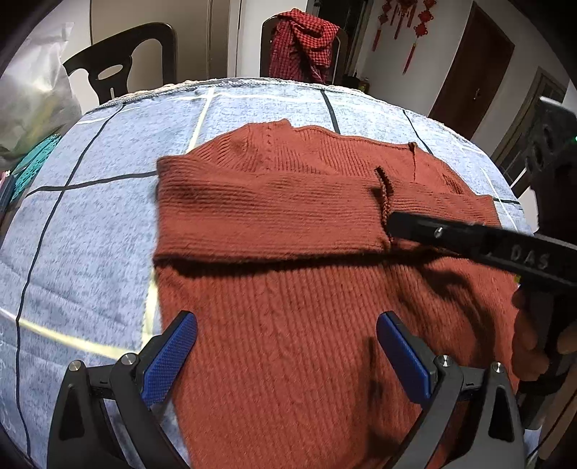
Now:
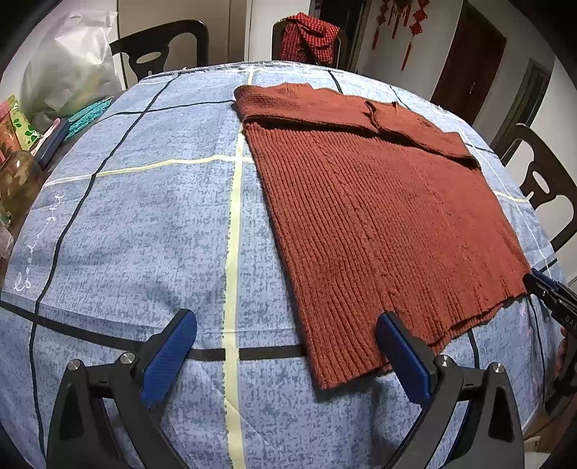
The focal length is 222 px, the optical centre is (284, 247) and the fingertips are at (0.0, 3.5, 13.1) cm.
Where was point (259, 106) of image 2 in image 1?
[183, 213]
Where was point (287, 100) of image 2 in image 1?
[234, 188]
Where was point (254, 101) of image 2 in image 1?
[178, 197]
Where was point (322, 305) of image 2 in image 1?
out of view
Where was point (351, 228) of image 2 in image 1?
out of view
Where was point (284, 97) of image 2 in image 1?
[230, 180]
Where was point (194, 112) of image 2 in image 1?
[109, 200]
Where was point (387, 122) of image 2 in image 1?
[405, 207]
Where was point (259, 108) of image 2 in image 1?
[183, 220]
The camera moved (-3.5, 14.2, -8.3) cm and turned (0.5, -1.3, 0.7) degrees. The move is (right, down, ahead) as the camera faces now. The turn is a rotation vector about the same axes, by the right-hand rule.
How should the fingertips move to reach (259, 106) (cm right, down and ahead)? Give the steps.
Same point in image 1: (183, 213)
Lens distortion: too large to triangulate
Estimated depth ≈ 22.3 cm
Right of the camera ≈ -3.0 cm
Down from the camera ≈ -16.6 cm
From the fingertips = (right, down, depth) − fingertips = (-3.0, -16.6, 22.3) − (0.0, 3.5, 13.1) = (-3.0, -20.1, 9.2) cm
Between the fingers? no
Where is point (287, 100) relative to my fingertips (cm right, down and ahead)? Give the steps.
Same point in image 1: (234, 188)
Lens distortion: too large to triangulate
Estimated depth ≈ 23.0 cm
Right of the camera ≈ 0.3 cm
Down from the camera ≈ -18.1 cm
From the fingertips = (right, down, depth) − fingertips = (0.3, -18.1, 23.0) − (0.0, 3.5, 13.1) = (0.3, -21.6, 9.9) cm
Between the fingers? no
